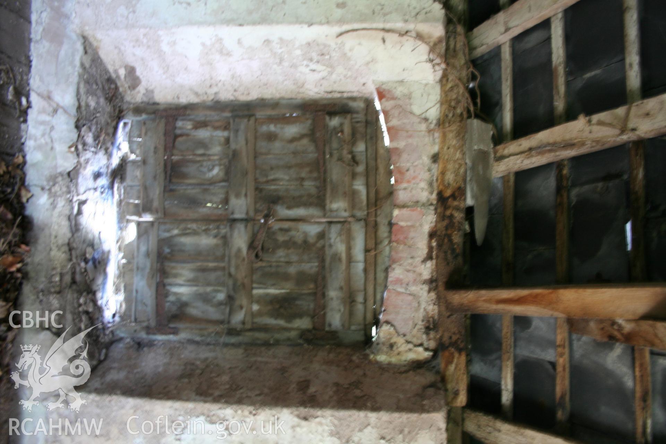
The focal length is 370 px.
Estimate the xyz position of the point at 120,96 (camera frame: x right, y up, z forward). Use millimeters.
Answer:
(-1163, 689, 2012)

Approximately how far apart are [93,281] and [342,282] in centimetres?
128

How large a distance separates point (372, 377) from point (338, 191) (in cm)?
92

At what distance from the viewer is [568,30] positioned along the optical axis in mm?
1459

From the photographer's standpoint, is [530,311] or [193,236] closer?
[530,311]

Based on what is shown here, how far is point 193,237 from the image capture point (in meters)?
2.02

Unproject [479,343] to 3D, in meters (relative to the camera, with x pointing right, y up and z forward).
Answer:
(0.69, -0.58, 1.74)

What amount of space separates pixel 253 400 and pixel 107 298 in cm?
102

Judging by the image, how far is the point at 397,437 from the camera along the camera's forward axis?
1.52m

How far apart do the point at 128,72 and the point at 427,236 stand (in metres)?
1.72

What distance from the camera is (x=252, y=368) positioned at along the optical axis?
1.78 meters

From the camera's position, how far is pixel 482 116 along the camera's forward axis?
1740 mm

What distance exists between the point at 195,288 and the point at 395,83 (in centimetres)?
148

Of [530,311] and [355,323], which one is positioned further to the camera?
[355,323]

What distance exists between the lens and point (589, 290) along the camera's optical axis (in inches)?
43.1

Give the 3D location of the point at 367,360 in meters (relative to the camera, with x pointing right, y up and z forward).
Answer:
(0.17, -0.67, 1.76)

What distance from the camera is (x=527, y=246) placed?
1573 mm

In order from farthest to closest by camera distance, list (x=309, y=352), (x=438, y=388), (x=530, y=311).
(x=309, y=352) → (x=438, y=388) → (x=530, y=311)

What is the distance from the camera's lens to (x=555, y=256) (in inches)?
57.9

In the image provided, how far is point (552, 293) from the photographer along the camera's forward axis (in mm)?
1204

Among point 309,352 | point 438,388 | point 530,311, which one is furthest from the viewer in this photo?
point 309,352

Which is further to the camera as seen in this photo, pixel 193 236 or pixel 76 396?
pixel 193 236

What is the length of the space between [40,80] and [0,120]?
0.84 ft
